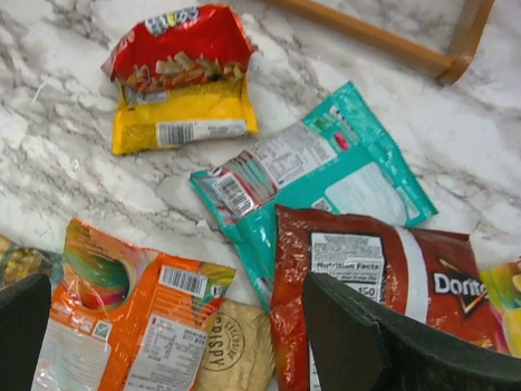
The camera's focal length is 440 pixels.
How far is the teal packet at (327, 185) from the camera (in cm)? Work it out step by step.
Actual size ≈ 16.5 cm
Opposite edges: (232, 241), (397, 145)
Apparent size = √((397 − 232)² + (241 − 145)²) = 191 px
Depth = focal length × actual size / apparent size = 440 × 16.5 / 191 = 38.0 cm
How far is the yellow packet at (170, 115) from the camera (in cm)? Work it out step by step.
Actual size ≈ 11.8 cm
Opposite edges: (115, 121), (252, 107)
Apparent size = √((252 − 115)² + (121 − 107)²) = 138 px
Depth = focal length × actual size / apparent size = 440 × 11.8 / 138 = 37.6 cm
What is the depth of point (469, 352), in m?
0.080
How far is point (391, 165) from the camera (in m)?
0.366
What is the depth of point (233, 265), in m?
0.368
